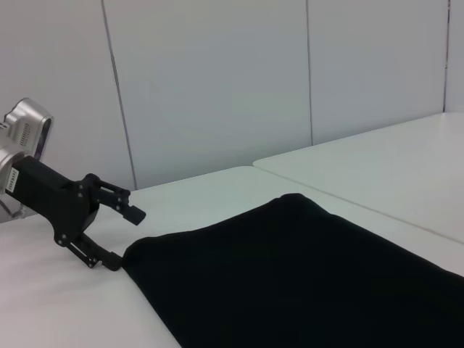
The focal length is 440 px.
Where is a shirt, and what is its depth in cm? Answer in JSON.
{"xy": [304, 275], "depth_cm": 43.3}
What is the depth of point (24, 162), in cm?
48.0
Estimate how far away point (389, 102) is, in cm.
104.4
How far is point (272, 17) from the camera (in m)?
0.86
